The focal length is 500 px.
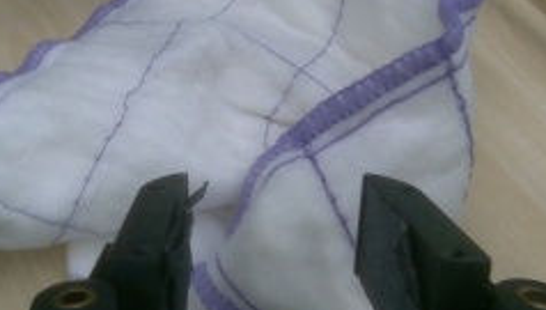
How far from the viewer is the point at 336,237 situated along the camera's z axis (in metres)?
0.13

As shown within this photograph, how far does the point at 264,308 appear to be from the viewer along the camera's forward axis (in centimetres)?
12.3

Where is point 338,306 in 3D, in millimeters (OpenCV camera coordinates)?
(15, 36, 118)

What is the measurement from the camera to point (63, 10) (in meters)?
0.20

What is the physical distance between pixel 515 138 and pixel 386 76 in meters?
0.06

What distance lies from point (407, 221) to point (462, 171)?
0.09 m

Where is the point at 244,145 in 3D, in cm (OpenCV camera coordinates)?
(-1.0, -0.3, 16.1)

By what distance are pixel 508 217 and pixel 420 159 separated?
41 mm

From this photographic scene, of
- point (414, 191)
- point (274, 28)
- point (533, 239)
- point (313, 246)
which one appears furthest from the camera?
point (274, 28)

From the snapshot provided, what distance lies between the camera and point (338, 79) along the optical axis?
0.598 feet

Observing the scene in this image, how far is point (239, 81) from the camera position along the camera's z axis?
175 mm

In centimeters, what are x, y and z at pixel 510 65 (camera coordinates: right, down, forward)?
(9.3, -3.5, 20.6)

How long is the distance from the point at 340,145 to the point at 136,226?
86 mm

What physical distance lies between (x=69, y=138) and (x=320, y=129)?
2.99 inches

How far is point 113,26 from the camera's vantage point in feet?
0.60

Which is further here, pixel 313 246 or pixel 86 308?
pixel 313 246

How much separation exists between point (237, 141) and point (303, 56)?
47 millimetres

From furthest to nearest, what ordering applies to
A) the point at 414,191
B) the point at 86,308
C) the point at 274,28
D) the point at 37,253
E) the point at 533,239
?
the point at 274,28, the point at 533,239, the point at 37,253, the point at 414,191, the point at 86,308

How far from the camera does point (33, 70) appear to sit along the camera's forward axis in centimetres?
16.5

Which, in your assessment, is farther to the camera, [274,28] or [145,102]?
[274,28]

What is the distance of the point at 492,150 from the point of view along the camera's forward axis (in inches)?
7.27

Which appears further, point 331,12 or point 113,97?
point 331,12

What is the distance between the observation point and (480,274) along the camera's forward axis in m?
0.07
